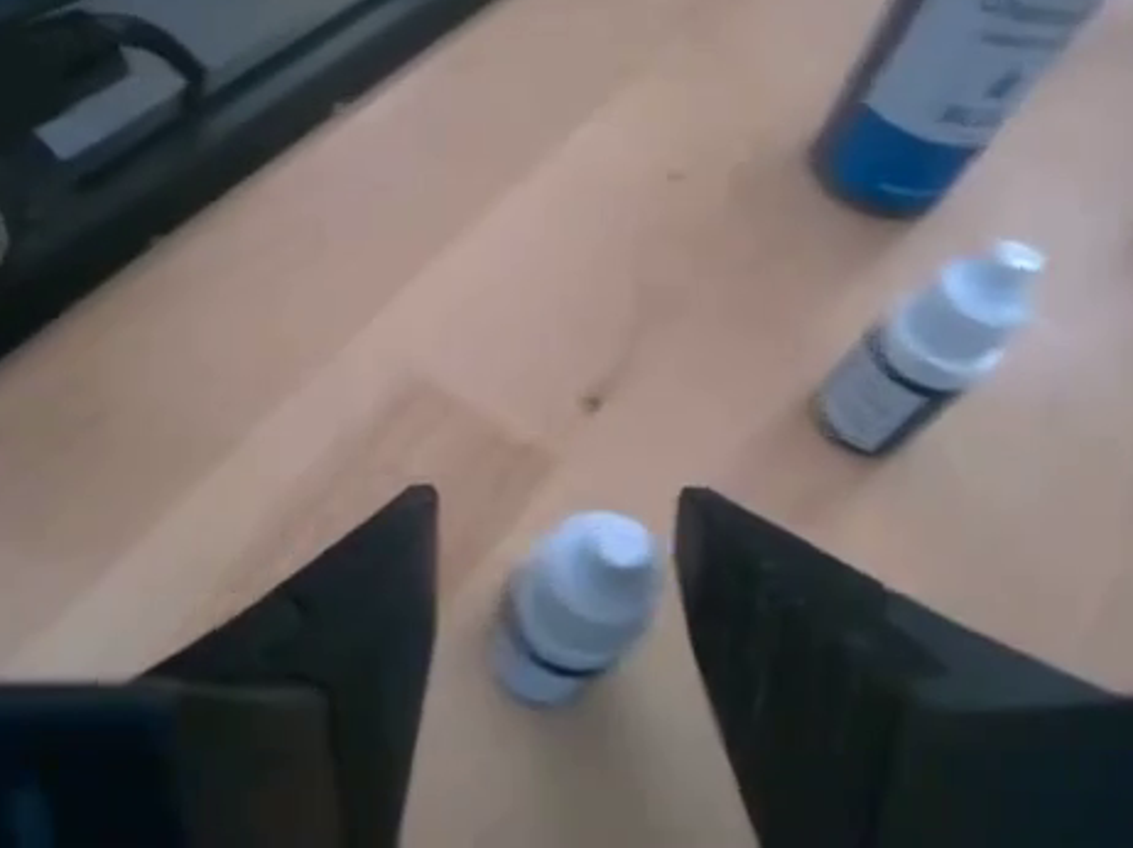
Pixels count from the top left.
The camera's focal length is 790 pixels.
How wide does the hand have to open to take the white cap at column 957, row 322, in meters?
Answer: 0.014 m
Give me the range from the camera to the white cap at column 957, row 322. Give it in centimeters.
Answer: 12.2 cm
